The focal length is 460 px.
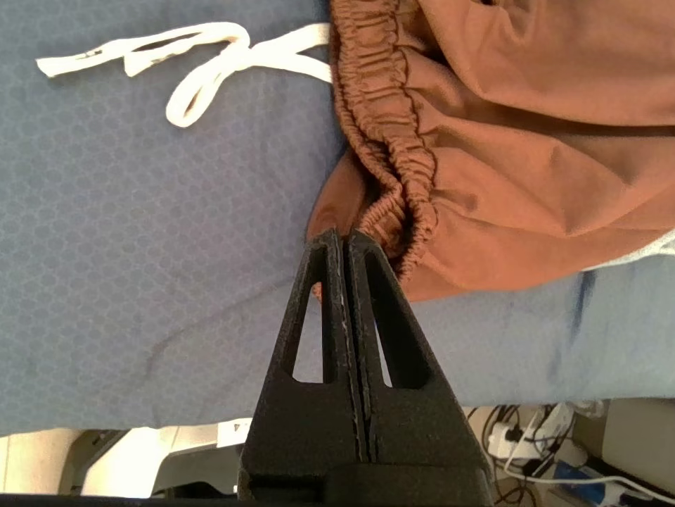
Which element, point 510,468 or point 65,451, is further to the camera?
point 510,468

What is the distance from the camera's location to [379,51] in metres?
0.266

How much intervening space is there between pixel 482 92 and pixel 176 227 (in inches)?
7.70

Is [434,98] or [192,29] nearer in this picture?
[192,29]

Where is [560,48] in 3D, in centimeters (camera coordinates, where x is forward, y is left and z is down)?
(29.4, -13.5, -12.5)

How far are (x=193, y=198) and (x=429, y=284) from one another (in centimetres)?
15.5

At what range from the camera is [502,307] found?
412mm

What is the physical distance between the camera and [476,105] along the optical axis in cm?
29.0

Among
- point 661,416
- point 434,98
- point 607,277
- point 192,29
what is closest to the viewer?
point 192,29

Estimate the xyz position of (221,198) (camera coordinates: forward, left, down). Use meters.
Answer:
(0.268, 0.069, -0.032)

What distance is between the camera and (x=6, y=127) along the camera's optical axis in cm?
21.0

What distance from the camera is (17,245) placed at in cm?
22.4

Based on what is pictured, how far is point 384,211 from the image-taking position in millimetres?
243

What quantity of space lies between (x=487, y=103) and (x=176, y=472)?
0.636 metres

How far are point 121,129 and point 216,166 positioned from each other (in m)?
0.054

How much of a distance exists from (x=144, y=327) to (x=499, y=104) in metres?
0.255

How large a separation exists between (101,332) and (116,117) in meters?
0.122

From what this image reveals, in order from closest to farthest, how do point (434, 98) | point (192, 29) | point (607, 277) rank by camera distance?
point (192, 29), point (434, 98), point (607, 277)

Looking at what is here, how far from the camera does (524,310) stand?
42.7 centimetres

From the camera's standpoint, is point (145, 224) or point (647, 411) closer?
point (145, 224)

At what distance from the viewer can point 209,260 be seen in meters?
0.273

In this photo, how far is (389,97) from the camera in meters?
0.270

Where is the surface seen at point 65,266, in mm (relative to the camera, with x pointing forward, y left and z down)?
(237, 148, 7)
